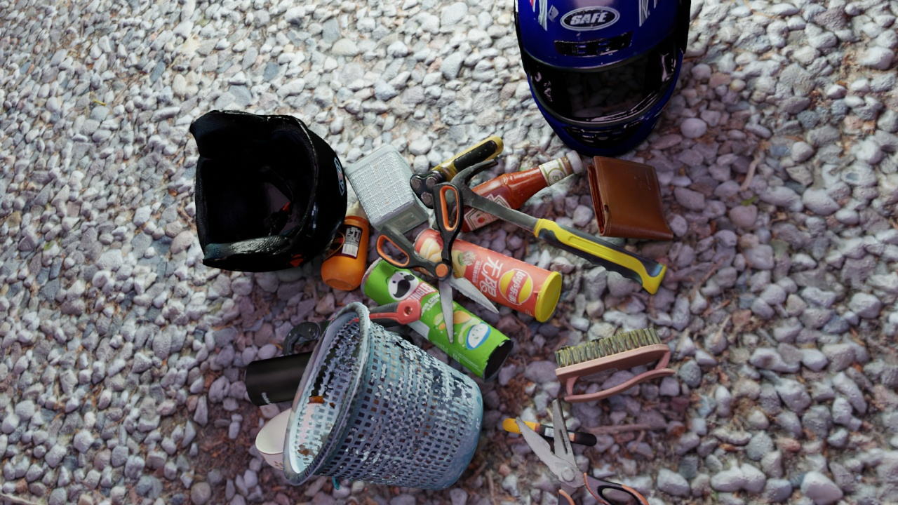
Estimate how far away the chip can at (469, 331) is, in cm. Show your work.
Edges: (368, 268), (503, 364)
Actual size parallel to the image plane ≈ 23.8 cm
Size in pixels = √((503 − 368)² + (364 − 268)²) = 166 px
Focal length ≈ 640 px
Depth = focal length × actual size / size in pixels = 640 × 23.8 / 166 = 91.8 cm
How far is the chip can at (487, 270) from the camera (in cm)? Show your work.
Edges: (414, 247), (559, 297)
Actual size parallel to the image plane ≈ 22.0 cm
Size in pixels = √((559 − 414)² + (297 − 247)²) = 153 px
Depth = focal length × actual size / size in pixels = 640 × 22.0 / 153 = 92.0 cm
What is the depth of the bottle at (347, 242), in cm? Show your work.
Edges: (361, 205), (325, 284)
Actual size parallel to the image plane ≈ 13.7 cm
Size in pixels = √((361 − 325)² + (284 − 205)²) = 87 px
Depth = focal length × actual size / size in pixels = 640 × 13.7 / 87 = 100.8 cm
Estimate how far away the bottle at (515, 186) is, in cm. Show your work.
Edges: (464, 216), (581, 158)
Actual size parallel to the image plane ≈ 19.4 cm
Size in pixels = √((581 − 464)² + (216 − 158)²) = 131 px
Depth = focal length × actual size / size in pixels = 640 × 19.4 / 131 = 94.8 cm
